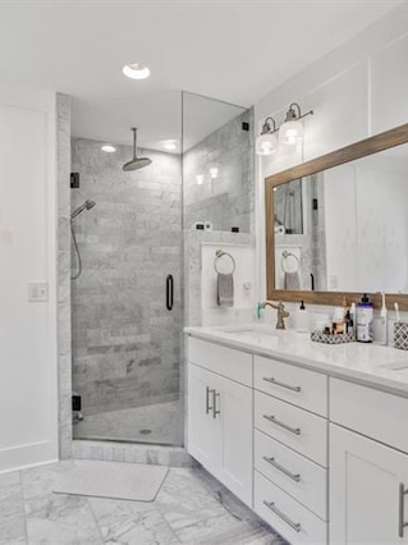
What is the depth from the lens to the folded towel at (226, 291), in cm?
257.5
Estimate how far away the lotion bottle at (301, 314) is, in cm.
227.2
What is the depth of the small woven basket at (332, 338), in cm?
186.4
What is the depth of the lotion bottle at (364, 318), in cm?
183.6
